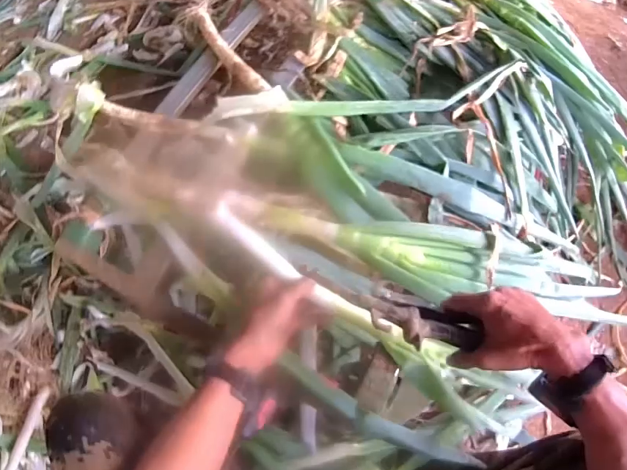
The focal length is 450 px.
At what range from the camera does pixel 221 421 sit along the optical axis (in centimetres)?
41.7

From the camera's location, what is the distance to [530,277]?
0.60 metres

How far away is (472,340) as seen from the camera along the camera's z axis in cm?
43.2

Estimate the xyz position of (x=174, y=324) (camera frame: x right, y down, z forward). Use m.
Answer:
(-0.199, 0.130, 0.617)

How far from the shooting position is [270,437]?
79.7 centimetres

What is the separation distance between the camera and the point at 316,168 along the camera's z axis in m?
0.64

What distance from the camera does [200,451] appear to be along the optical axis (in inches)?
15.27

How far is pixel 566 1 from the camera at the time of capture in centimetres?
136.2

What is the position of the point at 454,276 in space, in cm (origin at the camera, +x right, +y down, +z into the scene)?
(18.9, 5.6, 58.0)

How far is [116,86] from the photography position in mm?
1103

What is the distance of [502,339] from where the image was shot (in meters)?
0.41
